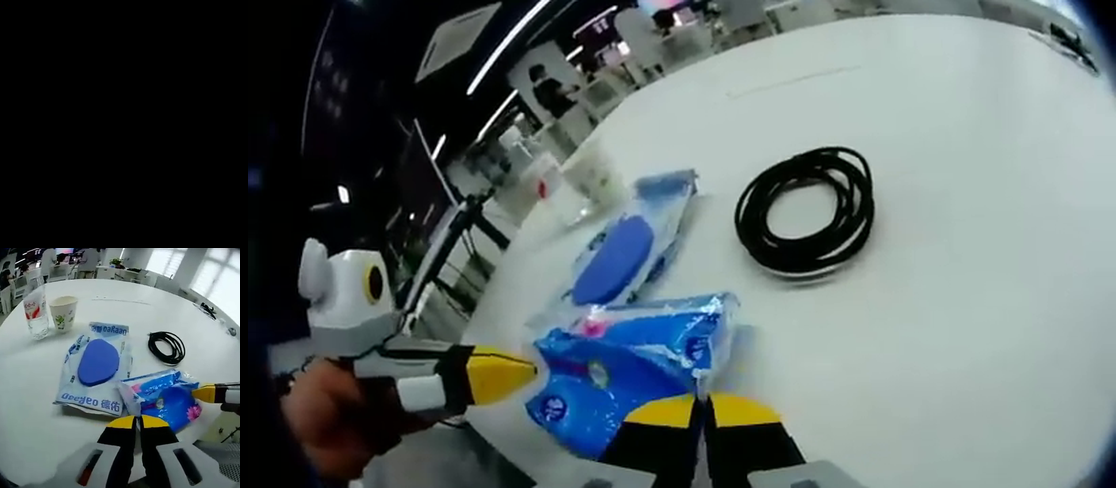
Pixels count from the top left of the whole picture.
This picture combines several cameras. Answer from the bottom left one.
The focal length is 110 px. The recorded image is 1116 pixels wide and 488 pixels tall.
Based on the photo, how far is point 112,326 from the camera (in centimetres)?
26.1

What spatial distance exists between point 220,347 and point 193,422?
1.766 feet

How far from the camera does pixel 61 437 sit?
131 mm

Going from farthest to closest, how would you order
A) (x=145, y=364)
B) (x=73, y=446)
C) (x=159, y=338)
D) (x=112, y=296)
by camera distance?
(x=112, y=296), (x=159, y=338), (x=145, y=364), (x=73, y=446)

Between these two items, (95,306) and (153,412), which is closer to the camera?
(153,412)

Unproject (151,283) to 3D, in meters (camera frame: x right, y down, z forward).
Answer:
(0.923, -2.825, 2.852)

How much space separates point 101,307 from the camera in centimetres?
37.8

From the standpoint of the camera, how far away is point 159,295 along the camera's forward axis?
733mm

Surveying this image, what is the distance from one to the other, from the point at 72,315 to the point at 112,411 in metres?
0.230

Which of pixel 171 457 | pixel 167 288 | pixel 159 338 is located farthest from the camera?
pixel 167 288

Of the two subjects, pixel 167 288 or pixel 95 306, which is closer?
pixel 95 306

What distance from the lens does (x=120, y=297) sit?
49.3 cm

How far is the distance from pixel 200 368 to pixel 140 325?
0.241m

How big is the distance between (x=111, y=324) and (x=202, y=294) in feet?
9.430

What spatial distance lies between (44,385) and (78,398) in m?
0.083

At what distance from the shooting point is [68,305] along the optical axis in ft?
0.665

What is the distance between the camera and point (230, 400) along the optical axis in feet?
0.319

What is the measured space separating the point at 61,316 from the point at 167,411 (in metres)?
0.284

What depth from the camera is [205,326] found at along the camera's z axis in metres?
0.580

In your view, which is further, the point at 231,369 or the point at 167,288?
the point at 167,288

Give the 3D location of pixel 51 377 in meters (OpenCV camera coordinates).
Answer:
(-0.131, 0.019, 0.186)

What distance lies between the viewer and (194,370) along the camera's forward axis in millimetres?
267

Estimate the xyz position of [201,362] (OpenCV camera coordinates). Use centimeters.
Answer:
(26.7, -1.6, 29.8)
